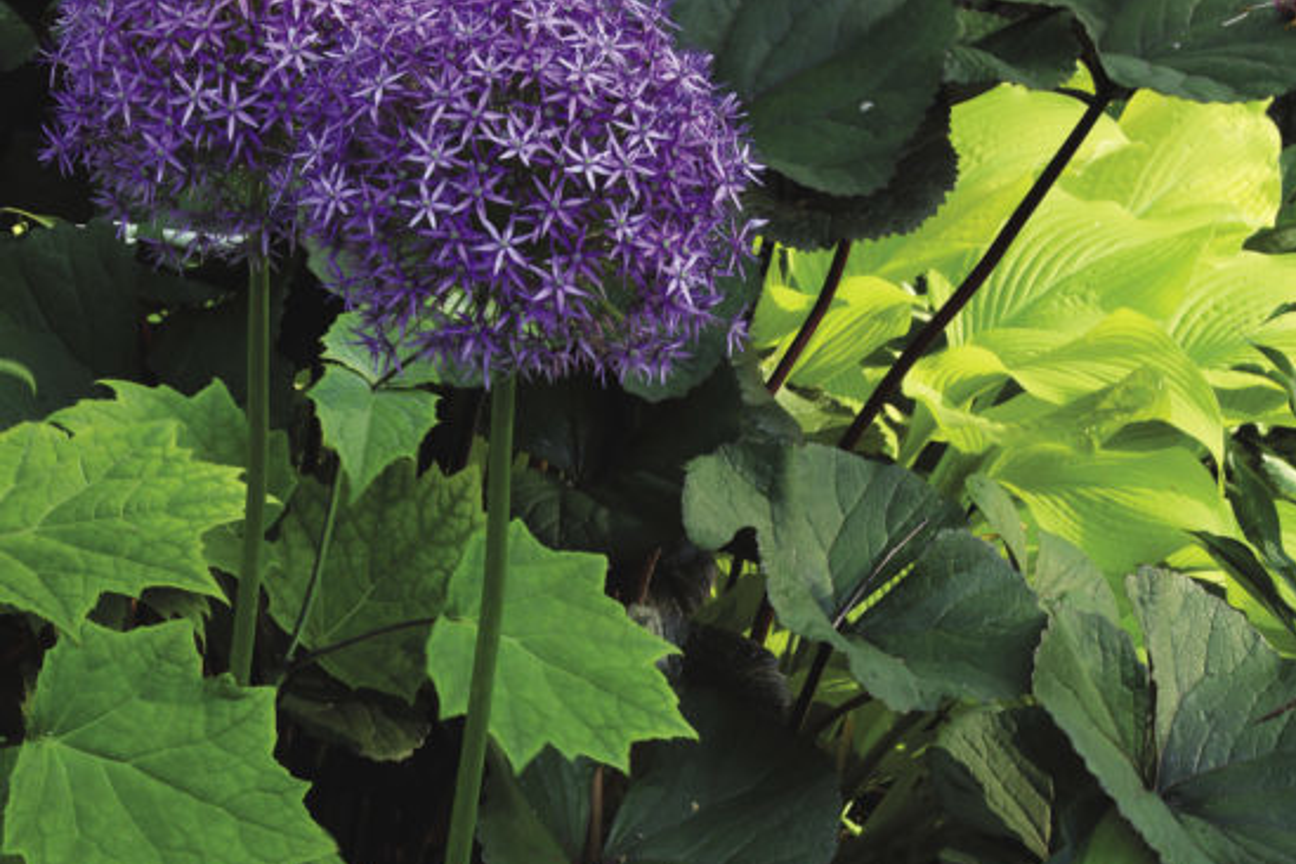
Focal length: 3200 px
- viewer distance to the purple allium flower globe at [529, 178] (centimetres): 102.7
